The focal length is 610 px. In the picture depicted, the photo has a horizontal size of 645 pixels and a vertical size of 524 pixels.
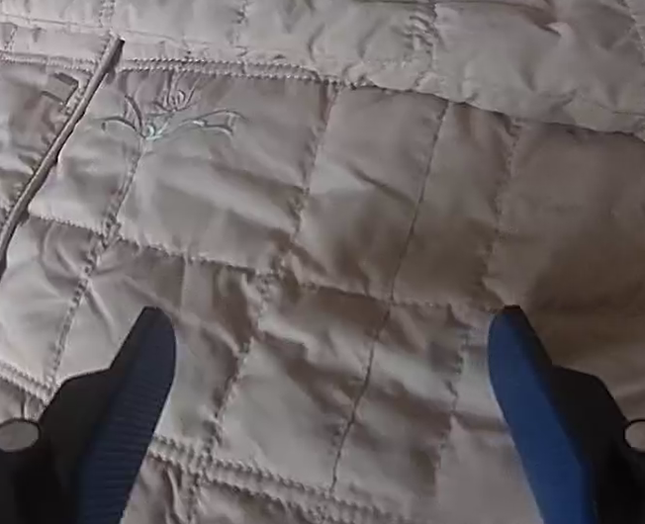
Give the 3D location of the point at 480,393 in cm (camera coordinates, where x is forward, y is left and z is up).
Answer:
(12.8, -3.4, -3.0)

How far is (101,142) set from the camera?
18.0 cm

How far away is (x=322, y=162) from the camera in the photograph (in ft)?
0.514

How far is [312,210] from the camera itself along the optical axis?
15.3 centimetres

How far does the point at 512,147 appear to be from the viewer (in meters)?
0.144

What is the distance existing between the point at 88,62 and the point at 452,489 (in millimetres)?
178

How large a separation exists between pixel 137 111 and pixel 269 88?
0.045 metres

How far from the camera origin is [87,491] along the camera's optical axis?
2.89 inches

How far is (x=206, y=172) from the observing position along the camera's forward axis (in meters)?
0.165

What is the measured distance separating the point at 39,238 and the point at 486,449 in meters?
0.140

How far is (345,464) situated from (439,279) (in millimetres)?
47

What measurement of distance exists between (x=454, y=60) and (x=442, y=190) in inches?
1.27

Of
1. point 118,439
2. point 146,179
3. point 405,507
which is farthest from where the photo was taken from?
point 146,179

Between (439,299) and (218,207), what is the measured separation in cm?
6.4

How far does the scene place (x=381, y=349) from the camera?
13.7 cm

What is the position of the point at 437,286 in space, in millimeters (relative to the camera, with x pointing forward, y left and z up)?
(138, -26, -6)

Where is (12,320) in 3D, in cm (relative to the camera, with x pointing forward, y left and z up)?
(16.7, 9.3, -2.1)

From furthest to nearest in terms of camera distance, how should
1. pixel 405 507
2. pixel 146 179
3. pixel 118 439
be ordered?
pixel 146 179 → pixel 405 507 → pixel 118 439

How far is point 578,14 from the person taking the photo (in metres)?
0.135

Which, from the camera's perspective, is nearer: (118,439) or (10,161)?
(118,439)

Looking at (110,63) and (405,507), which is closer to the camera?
(405,507)

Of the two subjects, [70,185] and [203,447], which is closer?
[203,447]

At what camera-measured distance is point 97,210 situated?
0.171 meters
